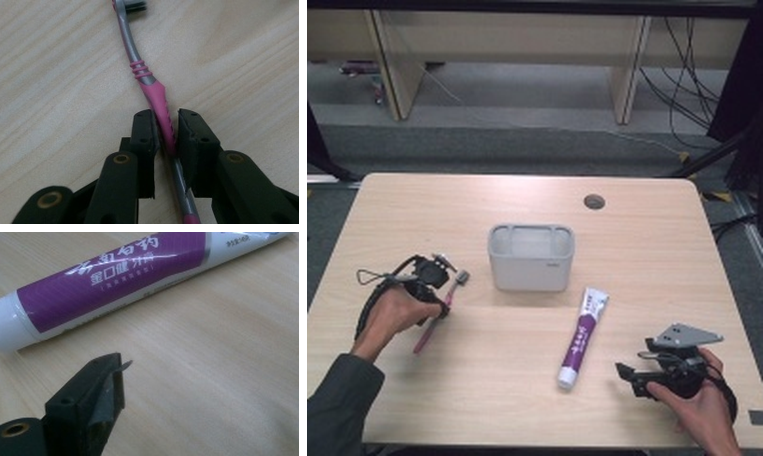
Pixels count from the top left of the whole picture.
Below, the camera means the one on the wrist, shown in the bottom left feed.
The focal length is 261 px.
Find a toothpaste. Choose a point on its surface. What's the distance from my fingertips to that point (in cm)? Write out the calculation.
Where the fingertips would meet: at (210, 365), depth ≈ 11.2 cm
Toothpaste: at (134, 263), depth ≈ 14.2 cm
Ahead = object depth − fingertip depth = 14.2 − 11.2 = 3.0 cm
Right of the fingertips ≈ -3.9 cm
Down from the fingertips ≈ -5.4 cm
Straight-line distance = √(ahead² + right² + down²) = √(3.0² + (-3.9)² + (-5.4)²) = 7.3 cm
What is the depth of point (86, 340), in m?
0.15
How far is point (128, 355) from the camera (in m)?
0.14
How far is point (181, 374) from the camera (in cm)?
13.6
